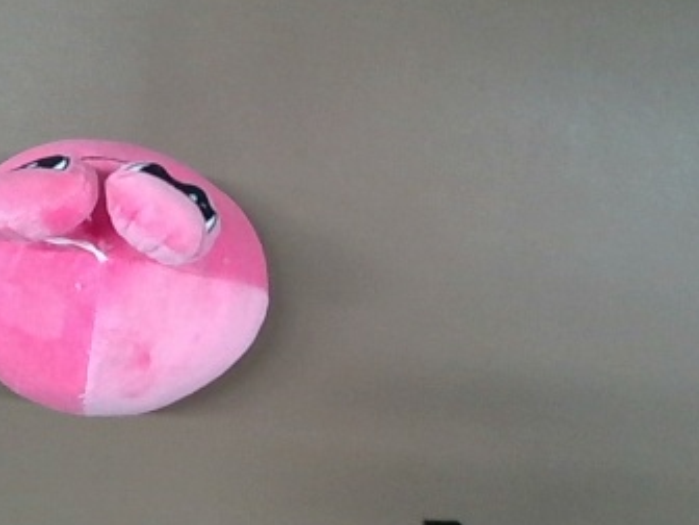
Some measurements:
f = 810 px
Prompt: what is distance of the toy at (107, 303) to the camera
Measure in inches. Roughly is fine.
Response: Looks like 15 in.

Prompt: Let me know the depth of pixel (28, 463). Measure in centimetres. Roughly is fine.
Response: Close to 52 cm.

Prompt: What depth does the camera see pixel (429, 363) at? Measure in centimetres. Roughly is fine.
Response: Looks like 57 cm.

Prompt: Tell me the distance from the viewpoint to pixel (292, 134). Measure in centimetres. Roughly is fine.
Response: The camera is 54 cm from pixel (292, 134).

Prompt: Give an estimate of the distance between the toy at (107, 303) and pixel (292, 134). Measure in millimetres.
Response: Straight line: 200 mm.

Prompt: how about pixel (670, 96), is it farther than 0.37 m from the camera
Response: yep

